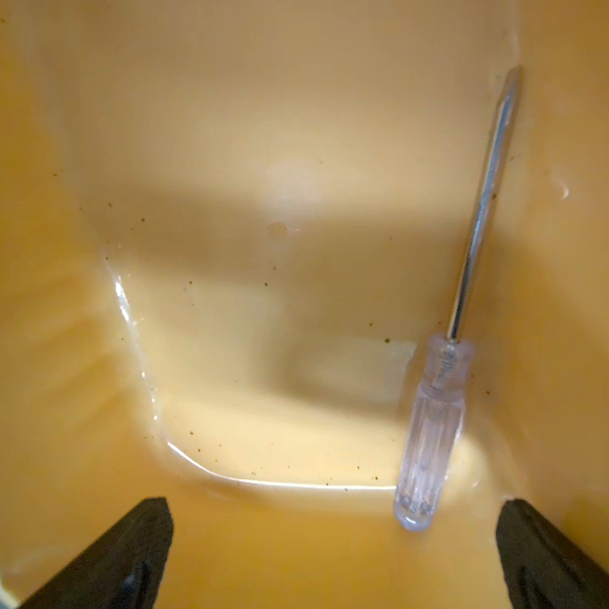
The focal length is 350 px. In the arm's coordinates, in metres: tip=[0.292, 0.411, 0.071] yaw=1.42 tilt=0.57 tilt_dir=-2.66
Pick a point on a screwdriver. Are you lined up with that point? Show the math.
Screwdriver: at (448, 360)
Where the gripper would land: (371, 450)
Error right in the picture ~ 0.029 m
Error up in the picture ~ 0.036 m
Picture right, in the arm's axes = (cos(yaw), sin(yaw)) = (cos(1.42), sin(1.42)) = (0.150, 0.989)
Picture up, in the arm's axes = (-sin(yaw), cos(yaw)) = (-0.989, 0.150)
Move = error right * picture right + error up * picture up = 0.029 * (0.150, 0.989) + 0.036 * (-0.989, 0.150) = (-0.031, 0.034) m
Target = tip + move = (0.292, 0.411) + (-0.031, 0.034) = (0.261, 0.445) m
Length of the move = sqrt((-0.031)**2 + 0.034**2) = 0.046 m
Lined up (within 0.02 m)? 0.046 >= 0.02, so no
